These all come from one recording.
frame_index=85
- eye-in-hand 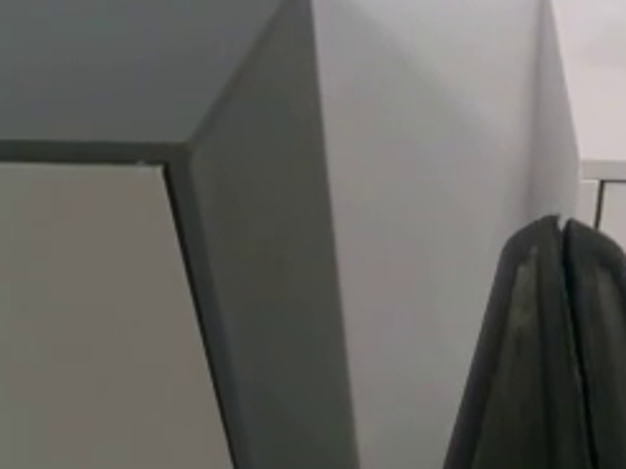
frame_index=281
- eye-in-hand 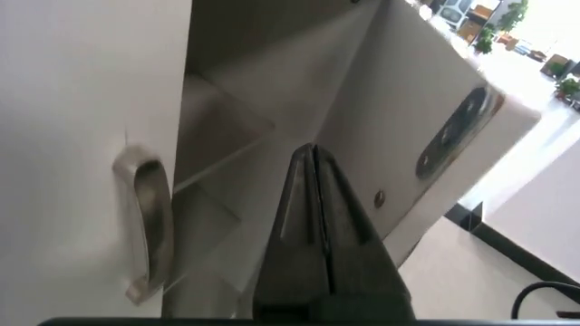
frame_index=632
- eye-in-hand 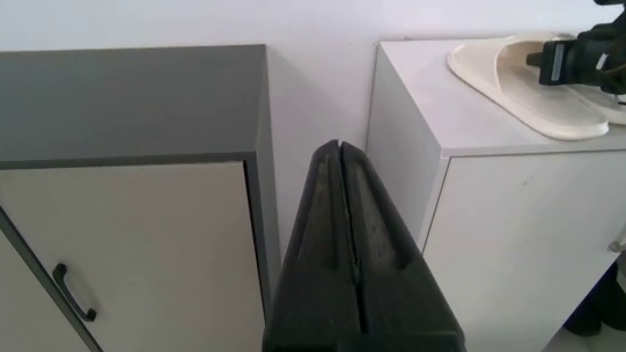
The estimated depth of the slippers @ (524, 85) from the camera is 17.3 inches.
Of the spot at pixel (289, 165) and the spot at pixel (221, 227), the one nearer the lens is the spot at pixel (221, 227).
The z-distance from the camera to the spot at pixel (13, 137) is 14.5 inches.
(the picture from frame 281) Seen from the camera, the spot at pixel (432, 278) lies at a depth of 43.7 inches.
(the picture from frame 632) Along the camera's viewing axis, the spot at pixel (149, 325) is 20.7 inches out.
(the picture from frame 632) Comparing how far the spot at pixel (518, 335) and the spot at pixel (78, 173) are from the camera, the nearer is the spot at pixel (78, 173).
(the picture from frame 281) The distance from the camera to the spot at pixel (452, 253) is 49.0 inches.
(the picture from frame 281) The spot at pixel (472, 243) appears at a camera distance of 52.1 inches.
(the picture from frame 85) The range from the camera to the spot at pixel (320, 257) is 27.4 inches.
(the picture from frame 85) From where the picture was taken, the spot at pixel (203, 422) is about 19.0 inches away.
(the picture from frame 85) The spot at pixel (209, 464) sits 19.9 inches from the camera.
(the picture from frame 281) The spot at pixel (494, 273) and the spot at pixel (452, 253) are 7.5 inches apart.
